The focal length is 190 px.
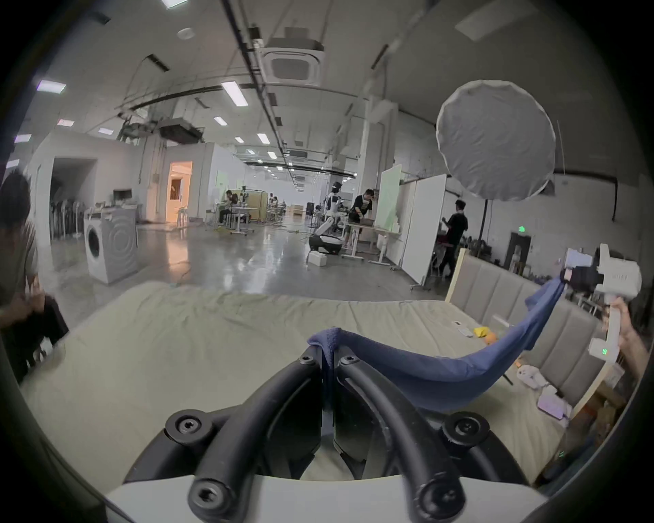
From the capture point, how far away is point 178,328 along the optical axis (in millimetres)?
558

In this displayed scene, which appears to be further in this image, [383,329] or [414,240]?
[414,240]

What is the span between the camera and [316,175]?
22.763 feet

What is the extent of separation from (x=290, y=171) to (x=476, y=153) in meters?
6.865

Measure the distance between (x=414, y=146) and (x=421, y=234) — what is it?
4.993 metres

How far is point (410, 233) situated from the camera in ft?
11.088

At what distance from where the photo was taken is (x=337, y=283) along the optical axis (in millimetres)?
2644

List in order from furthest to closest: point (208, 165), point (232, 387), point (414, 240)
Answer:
point (208, 165), point (414, 240), point (232, 387)

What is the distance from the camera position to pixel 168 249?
9.382 ft

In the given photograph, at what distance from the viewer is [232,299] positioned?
851 mm

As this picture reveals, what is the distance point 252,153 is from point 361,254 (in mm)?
5757

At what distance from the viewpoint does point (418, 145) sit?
230.69 inches

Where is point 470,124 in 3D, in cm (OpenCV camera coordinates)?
(84.7, -81.9, 74.1)

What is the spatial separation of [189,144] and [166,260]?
18.568ft

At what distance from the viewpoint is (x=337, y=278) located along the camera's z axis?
283.8cm

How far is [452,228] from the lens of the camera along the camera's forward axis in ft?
11.584

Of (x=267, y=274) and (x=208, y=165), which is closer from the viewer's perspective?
(x=267, y=274)

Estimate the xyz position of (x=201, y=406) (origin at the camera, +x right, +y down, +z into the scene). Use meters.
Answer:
(-0.304, 0.348, 0.315)

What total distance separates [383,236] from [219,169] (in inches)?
237.10

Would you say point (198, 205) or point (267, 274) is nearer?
point (267, 274)

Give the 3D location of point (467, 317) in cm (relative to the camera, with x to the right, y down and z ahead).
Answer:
(85.2, 33.9, 95.4)

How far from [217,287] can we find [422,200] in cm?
336.0

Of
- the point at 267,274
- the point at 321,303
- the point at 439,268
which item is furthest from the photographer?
the point at 439,268
